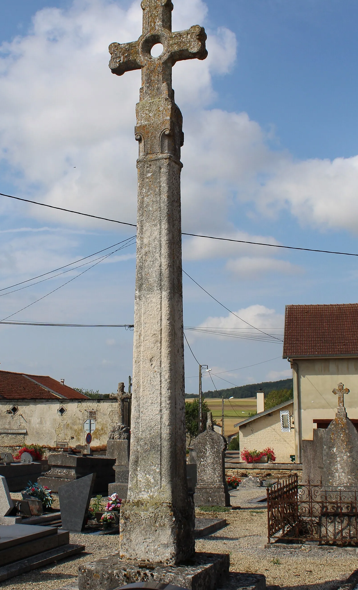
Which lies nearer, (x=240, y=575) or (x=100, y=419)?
(x=240, y=575)

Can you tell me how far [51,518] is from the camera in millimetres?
9615

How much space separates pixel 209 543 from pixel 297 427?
1370 centimetres

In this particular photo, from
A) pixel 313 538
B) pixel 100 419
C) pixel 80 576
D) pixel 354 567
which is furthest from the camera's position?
pixel 100 419

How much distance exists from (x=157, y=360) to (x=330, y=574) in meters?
3.69

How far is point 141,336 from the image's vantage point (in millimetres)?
4818

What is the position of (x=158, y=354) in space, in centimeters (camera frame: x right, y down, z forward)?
(-18, 50, 471)

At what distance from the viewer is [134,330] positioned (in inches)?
192

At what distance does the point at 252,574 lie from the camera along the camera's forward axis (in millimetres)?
5139

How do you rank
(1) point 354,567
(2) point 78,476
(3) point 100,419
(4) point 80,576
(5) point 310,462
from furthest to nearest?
(3) point 100,419, (2) point 78,476, (5) point 310,462, (1) point 354,567, (4) point 80,576

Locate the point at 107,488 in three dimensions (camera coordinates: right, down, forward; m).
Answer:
(-1.81, 4.87, 13.89)

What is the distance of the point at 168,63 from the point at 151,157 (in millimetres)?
980

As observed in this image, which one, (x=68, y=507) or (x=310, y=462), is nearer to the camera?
(x=68, y=507)

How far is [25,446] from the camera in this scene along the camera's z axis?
81.2 ft

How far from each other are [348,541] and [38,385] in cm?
3058

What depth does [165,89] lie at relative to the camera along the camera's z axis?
206 inches

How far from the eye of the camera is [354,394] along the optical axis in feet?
69.7

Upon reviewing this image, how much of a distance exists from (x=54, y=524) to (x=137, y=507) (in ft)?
18.8

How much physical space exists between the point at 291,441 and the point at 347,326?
8578mm

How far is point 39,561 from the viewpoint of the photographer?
667cm

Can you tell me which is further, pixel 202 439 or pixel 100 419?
pixel 100 419

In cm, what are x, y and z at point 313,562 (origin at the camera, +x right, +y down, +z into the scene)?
(172, 341, 705)

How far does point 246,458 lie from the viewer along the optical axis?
70.5 ft
